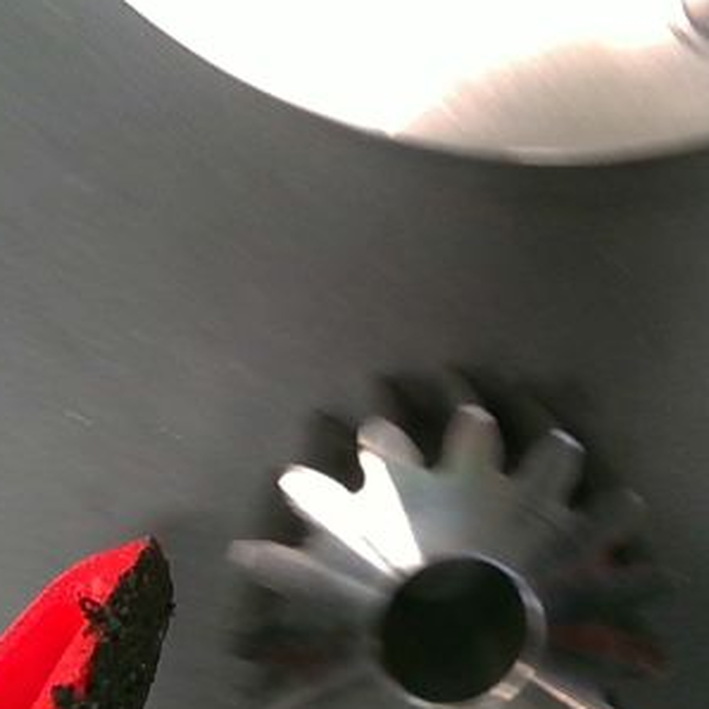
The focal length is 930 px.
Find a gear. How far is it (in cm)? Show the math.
Location: (467, 598)
Edge pixels: (267, 636), (637, 605)
Size in pixels = √((637 − 267)² + (636 − 605)²) = 371 px
True size ≈ 3.7 cm
Distance = focal length × true size ÷ size in pixels = 930 × 3.7 ÷ 371 = 9.3 cm
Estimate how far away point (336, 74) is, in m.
0.095
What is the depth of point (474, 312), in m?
0.106
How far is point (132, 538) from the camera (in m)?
0.108
